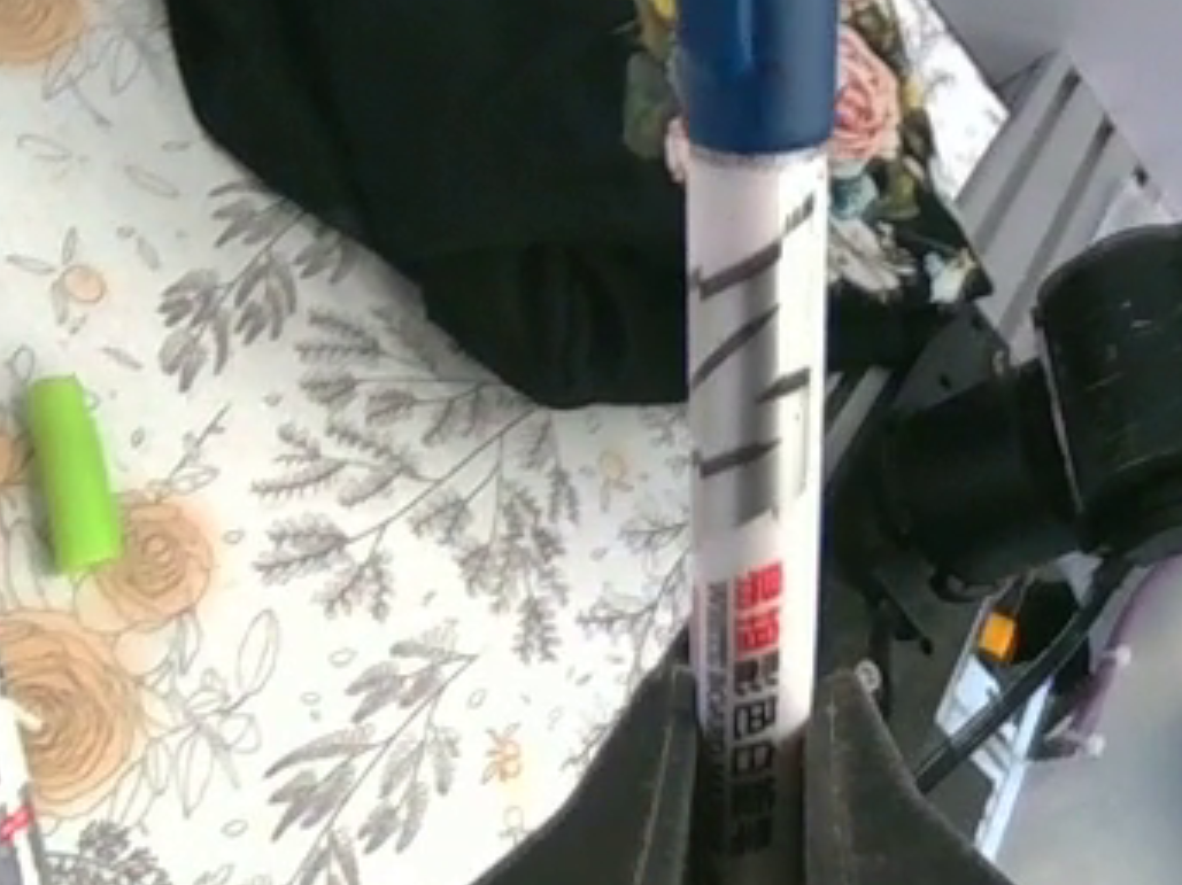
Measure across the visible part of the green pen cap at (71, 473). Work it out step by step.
True size ≈ 4.3 cm
Endpoints: (48, 376), (95, 570)
Size in pixels = √((95 − 48)² + (570 − 376)²) = 200 px
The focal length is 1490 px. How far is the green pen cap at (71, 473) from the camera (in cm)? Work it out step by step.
Depth = focal length × true size / size in pixels = 1490 × 4.3 / 200 = 32.0 cm
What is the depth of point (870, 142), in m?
0.52
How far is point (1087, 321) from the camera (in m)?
0.41
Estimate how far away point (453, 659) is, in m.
0.36
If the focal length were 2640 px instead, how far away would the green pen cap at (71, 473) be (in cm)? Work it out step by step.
Depth = focal length × true size / size in pixels = 2640 × 4.3 / 200 = 56.8 cm
